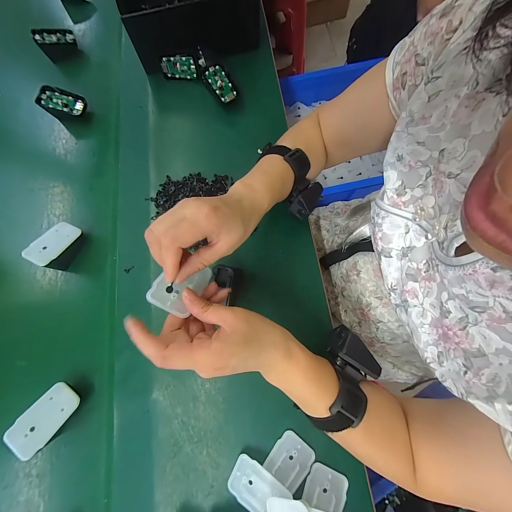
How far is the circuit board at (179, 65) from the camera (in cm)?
41.5
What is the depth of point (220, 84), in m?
0.40
